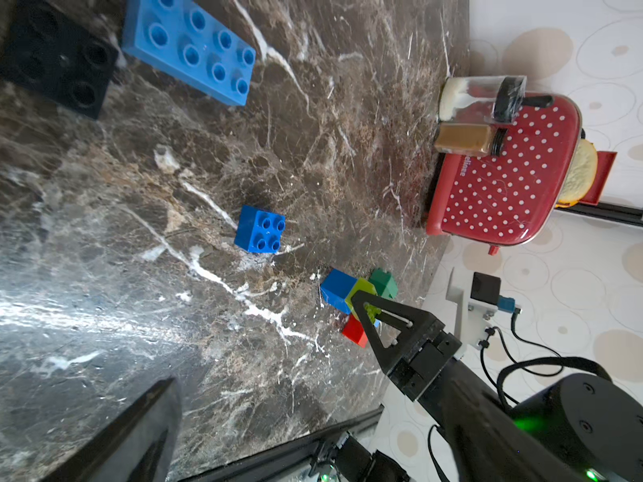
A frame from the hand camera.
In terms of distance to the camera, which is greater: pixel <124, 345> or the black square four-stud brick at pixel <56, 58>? pixel <124, 345>
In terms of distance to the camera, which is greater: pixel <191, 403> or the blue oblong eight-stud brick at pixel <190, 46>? pixel <191, 403>
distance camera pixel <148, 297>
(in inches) Pixel <148, 297> sits about 6.9 in away.
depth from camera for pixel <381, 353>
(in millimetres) Somewhere near 251 mm.
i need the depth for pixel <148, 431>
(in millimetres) 75 mm.
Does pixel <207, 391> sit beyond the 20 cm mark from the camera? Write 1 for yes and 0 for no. 1
